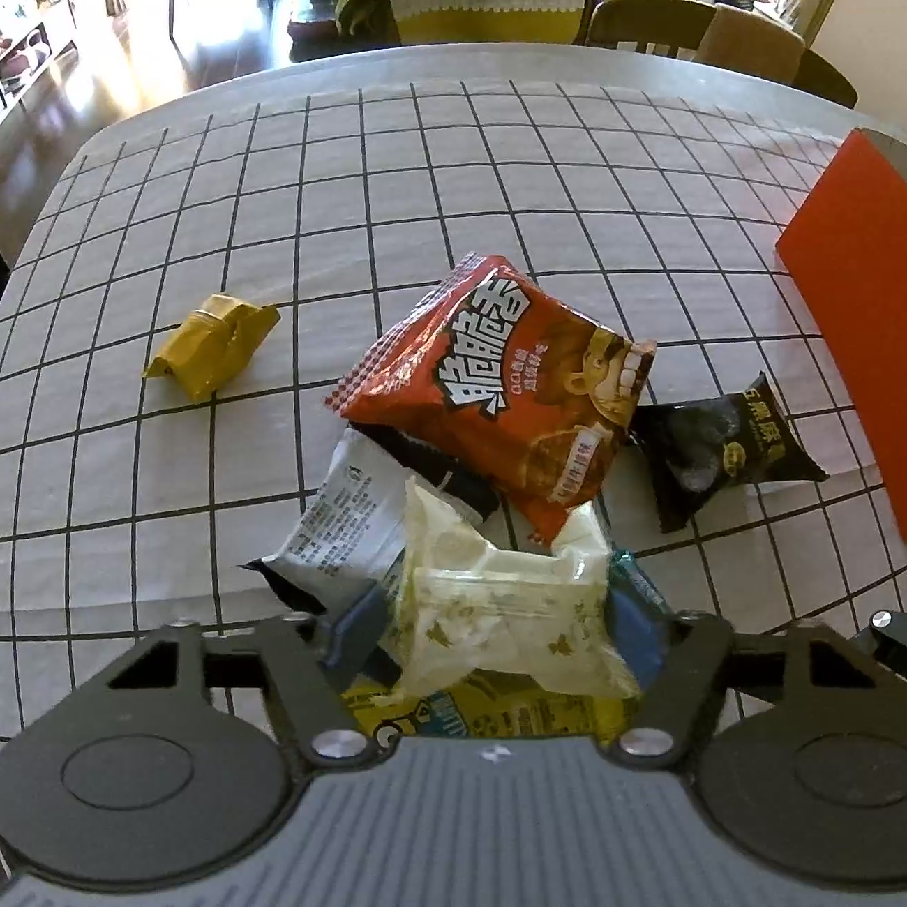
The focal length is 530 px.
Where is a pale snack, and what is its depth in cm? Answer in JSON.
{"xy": [474, 605], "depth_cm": 13.5}
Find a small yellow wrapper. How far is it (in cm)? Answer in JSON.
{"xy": [218, 338], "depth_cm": 18.8}
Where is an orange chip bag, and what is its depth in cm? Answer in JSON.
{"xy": [493, 372], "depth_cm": 18.6}
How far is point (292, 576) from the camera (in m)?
0.159
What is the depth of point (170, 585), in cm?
17.0
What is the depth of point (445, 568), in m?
0.140
